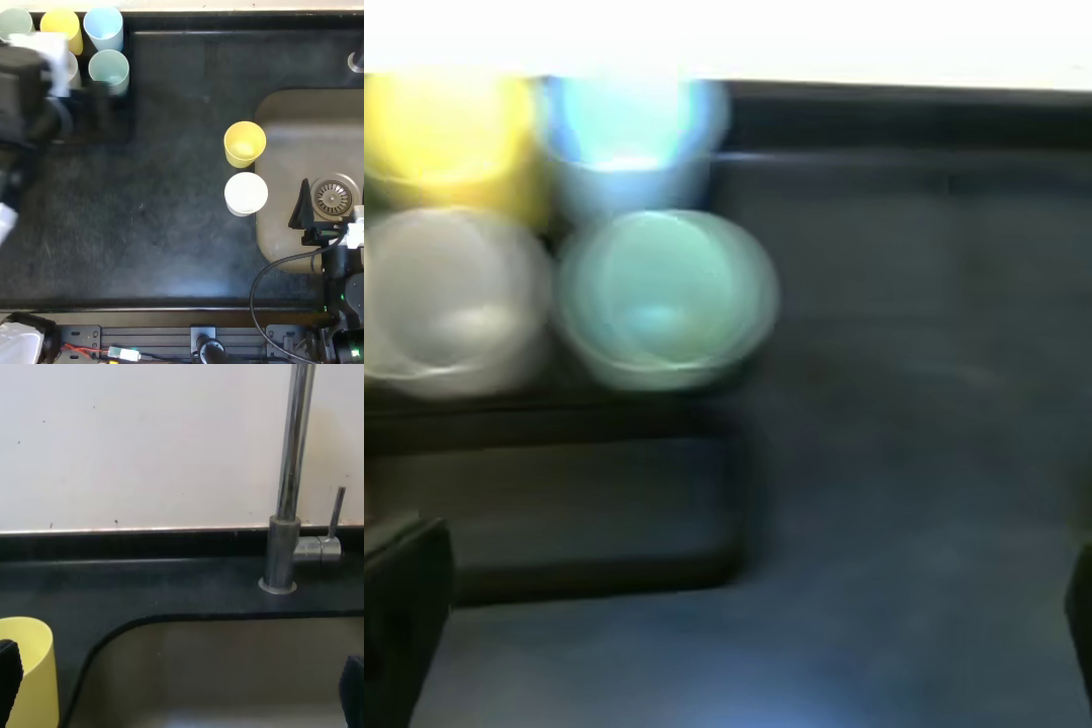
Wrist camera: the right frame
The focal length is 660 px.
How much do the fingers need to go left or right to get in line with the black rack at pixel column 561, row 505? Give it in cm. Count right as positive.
-9.8
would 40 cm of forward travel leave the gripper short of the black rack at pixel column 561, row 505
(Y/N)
N
